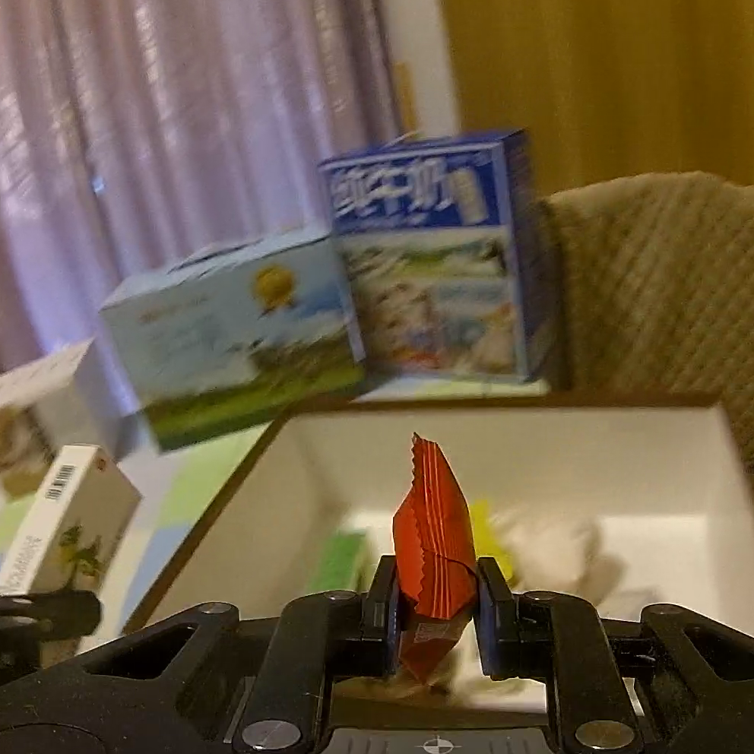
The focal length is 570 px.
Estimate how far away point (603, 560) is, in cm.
42.3
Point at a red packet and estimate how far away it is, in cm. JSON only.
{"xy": [432, 527], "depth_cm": 12.4}
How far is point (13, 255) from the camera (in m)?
1.309
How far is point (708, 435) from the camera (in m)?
0.389
